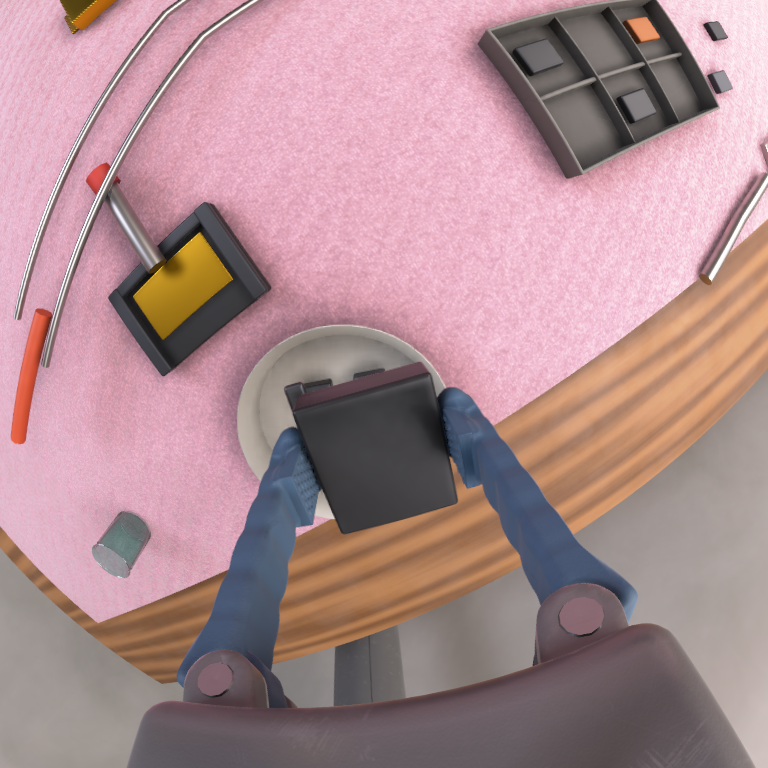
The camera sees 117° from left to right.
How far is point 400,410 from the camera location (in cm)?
15.5

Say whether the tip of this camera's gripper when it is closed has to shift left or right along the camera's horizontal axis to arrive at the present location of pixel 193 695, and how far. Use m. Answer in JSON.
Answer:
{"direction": "left", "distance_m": 0.037}

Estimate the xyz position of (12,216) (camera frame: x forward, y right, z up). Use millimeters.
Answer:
(206, -355, 160)

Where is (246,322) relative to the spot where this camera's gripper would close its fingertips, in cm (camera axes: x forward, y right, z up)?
(8.9, -9.9, 7.2)

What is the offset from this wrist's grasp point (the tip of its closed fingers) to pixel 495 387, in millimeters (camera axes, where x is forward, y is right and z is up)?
(118, 93, 24)

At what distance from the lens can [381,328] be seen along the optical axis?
0.27m

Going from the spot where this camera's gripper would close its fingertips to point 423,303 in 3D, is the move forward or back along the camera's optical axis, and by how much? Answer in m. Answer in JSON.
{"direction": "forward", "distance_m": 0.093}

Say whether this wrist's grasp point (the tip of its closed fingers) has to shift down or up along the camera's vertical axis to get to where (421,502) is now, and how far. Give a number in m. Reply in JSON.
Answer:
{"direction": "down", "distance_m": 0.030}

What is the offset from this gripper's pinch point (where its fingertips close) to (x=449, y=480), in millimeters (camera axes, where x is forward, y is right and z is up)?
(-6, 34, -18)

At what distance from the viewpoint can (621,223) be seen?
251 mm

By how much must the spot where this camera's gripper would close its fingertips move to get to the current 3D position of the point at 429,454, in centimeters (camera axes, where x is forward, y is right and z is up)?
(-1.2, 2.3, -0.5)

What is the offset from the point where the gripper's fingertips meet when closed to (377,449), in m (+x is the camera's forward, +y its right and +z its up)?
(-0.015, 0.000, -0.002)

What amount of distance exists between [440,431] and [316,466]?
5.6 centimetres

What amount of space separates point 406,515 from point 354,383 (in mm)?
68

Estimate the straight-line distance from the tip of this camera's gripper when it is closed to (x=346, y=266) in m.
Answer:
0.14

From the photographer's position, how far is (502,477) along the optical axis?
4.30 inches

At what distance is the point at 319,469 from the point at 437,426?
0.06 m

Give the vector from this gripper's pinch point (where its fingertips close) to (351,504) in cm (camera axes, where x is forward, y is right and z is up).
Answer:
(-0.7, -1.2, -2.9)

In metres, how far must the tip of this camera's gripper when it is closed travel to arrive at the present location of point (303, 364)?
0.12

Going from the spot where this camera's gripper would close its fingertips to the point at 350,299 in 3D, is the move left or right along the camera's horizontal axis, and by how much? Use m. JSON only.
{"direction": "left", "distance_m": 0.021}
